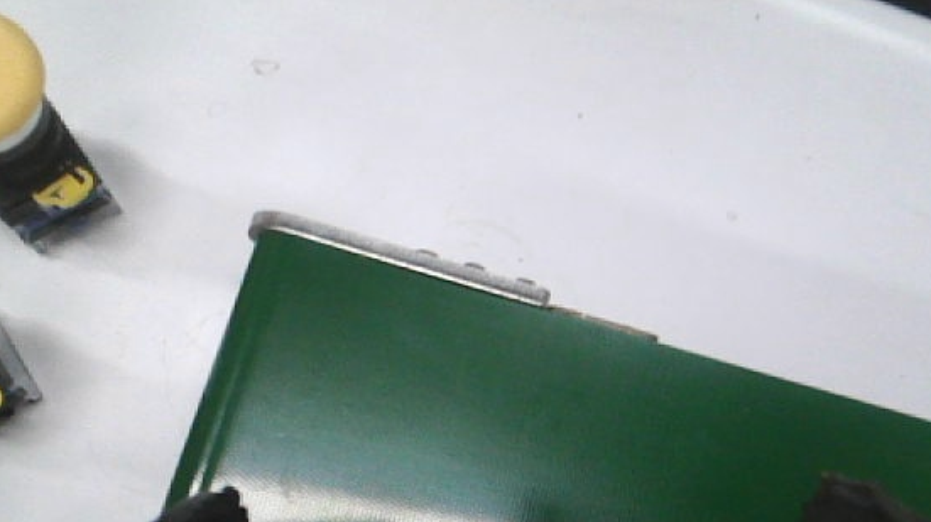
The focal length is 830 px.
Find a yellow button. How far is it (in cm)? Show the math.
Pixel: (10, 54)
Edge pixels: (14, 22), (14, 134)
Apparent span = 134 - 22 = 112 px
True span ≈ 2.8 cm
Distance from the camera = focal length * true span / apparent span = 830 * 2.8 / 112 = 20.8 cm
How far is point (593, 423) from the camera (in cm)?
22.1
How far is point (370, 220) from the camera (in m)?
0.291
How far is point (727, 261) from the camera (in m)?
0.314
